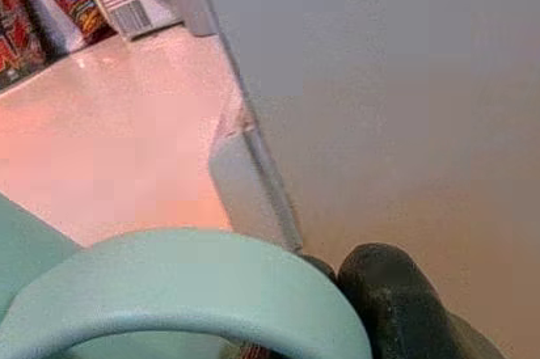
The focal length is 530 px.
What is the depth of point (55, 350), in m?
0.063
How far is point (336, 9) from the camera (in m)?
0.102
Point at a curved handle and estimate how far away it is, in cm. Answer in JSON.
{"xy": [226, 284], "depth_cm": 6.1}
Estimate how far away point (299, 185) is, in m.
0.127
